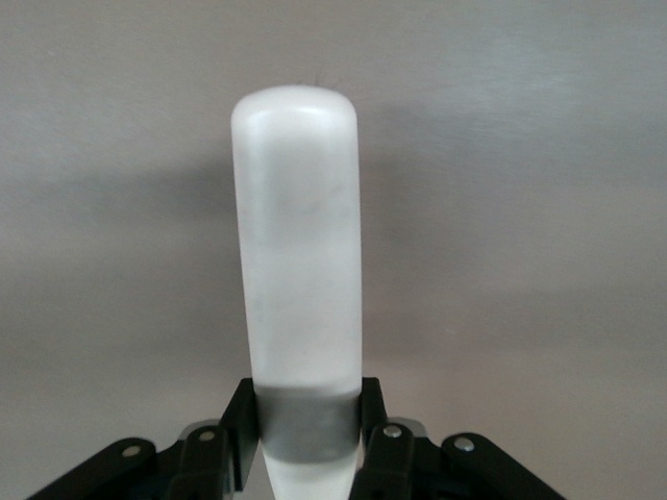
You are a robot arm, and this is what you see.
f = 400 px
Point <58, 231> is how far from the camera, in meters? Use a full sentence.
In this image, the depth of point <58, 231> is roughly 0.232 m.

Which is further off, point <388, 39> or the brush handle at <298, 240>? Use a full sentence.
Looking at point <388, 39> and the brush handle at <298, 240>, the one further back is point <388, 39>.

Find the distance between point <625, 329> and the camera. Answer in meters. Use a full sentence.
The estimated depth of point <625, 329> from the camera is 0.219 m.

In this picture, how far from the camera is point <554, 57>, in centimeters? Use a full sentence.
Point <554, 57> sits 18.6 cm from the camera.

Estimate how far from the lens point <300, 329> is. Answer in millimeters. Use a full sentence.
The z-distance from the camera to point <300, 329> is 129 mm.

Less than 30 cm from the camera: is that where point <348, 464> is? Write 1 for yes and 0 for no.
1

